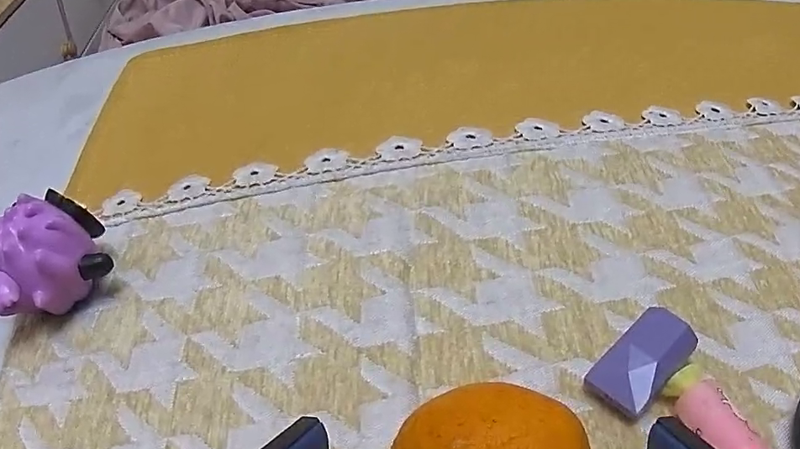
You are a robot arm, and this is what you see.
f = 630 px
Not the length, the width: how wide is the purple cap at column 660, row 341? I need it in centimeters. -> around 2.1 cm
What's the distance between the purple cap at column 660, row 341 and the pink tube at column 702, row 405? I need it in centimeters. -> around 2.7 cm
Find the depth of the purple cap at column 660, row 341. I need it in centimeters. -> around 20.1 cm
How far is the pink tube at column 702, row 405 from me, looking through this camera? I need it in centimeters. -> around 18.5 cm
